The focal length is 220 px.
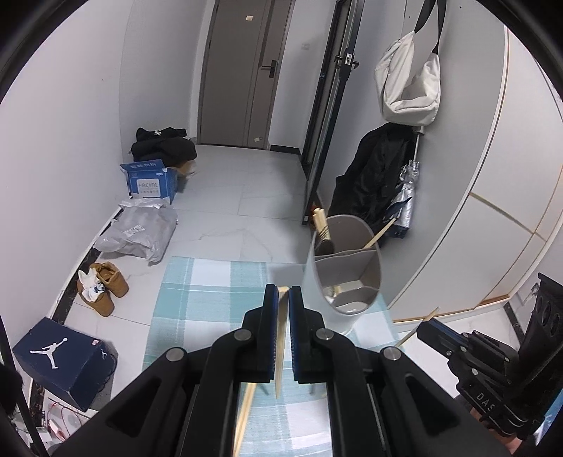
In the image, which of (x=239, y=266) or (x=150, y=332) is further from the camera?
(x=239, y=266)

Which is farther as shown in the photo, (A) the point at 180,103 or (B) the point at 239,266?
(A) the point at 180,103

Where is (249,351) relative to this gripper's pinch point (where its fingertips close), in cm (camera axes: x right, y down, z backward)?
(-1.2, 0.7, 5.6)

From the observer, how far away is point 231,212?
1.30 m

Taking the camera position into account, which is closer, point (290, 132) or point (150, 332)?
point (150, 332)

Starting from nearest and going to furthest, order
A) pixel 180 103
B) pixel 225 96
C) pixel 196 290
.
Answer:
pixel 196 290 → pixel 180 103 → pixel 225 96

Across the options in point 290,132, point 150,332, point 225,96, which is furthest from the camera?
point 290,132

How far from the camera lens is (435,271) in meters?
0.53

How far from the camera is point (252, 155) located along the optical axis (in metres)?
2.18

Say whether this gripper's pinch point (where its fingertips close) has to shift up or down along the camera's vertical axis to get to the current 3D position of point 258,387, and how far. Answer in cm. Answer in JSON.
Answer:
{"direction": "down", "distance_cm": 17.4}

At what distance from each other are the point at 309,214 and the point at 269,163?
1.04 m

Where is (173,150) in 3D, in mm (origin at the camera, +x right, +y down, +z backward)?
(-610, -506, -1054)

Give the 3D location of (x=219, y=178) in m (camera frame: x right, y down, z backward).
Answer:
(-0.493, -0.487, -1.636)

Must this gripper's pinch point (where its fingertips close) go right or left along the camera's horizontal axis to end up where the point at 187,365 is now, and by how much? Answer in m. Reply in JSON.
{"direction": "left", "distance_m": 0.033}

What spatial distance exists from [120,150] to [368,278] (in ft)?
4.39

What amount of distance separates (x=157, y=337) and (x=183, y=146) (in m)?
1.21

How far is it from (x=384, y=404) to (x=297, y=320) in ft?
0.17

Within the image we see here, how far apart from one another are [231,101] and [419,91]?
220.8cm

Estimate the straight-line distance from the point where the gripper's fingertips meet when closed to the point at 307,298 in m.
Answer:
0.17

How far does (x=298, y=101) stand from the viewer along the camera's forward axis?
2.04 meters

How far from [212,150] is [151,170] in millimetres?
1239

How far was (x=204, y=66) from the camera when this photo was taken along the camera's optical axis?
1675 mm

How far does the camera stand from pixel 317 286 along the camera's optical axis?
0.850 ft

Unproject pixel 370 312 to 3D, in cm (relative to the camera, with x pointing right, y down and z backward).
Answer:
(17.7, 14.4, -38.6)

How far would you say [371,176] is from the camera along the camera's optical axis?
0.54 metres

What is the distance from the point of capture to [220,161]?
1.94m

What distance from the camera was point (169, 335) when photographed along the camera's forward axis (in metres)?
0.28
